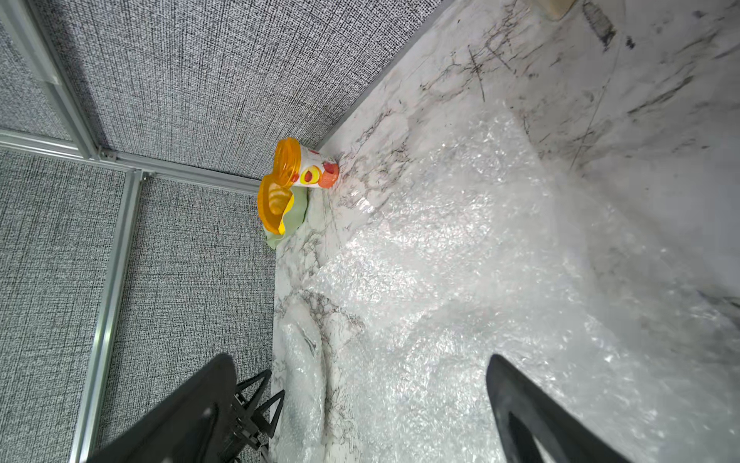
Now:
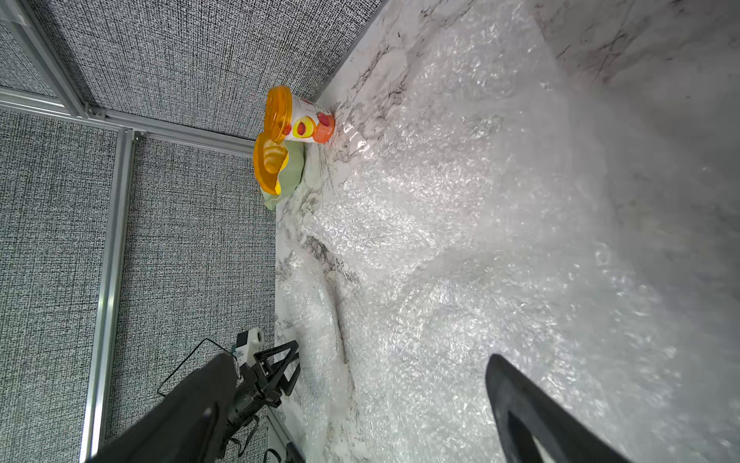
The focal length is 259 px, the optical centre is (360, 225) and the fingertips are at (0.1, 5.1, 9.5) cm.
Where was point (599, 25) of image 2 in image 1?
[572, 121]
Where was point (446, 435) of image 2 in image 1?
out of view
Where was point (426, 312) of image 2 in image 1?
[433, 361]
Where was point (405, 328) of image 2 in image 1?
[412, 376]
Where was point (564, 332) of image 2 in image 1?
[562, 387]
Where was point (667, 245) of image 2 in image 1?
[642, 313]
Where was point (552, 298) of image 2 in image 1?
[549, 354]
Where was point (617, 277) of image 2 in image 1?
[604, 345]
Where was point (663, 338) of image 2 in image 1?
[645, 401]
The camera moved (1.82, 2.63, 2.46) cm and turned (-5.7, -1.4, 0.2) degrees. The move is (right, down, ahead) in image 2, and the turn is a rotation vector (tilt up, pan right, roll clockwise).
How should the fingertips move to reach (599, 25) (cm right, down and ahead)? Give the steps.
Same point in image 1: (572, 121)
Lens distortion: small
Corrected for the turn = (572, 121) rotated by (5.7, 1.4, -0.2) degrees = (593, 86)
Parallax in y = 86 − 25 = 61 px
Pixels from centre = 86 − 225 = -139 px
Depth = (focal length × move down − pixels from centre × move ahead) / parallax = (259 × 2.63 − (-139) × 2.46) / 61 = (681.17 − (-341.94)) / 61 = 1023.11 / 61 = 16.8 cm
Right of the camera ≈ 15.6 cm
Down from the camera ≈ -12.1 cm
From the fingertips = (right, down, depth) − fingertips = (15.6, -12.1, 16.8) − (0.1, 5.1, 9.5) = (15.5, -17.2, 7.3) cm
Between the fingers? no
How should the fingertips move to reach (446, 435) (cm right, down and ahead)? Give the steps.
Same point in image 1: out of view, so can't triangulate
Depth by eye ≈ 24.9 cm
Right of the camera ≈ 8.3 cm
Down from the camera ≈ 18.9 cm
From the fingertips = (right, down, depth) − fingertips = (8.3, 18.9, 24.9) − (0.1, 5.1, 9.5) = (8.2, 13.8, 15.4) cm
Between the fingers? no
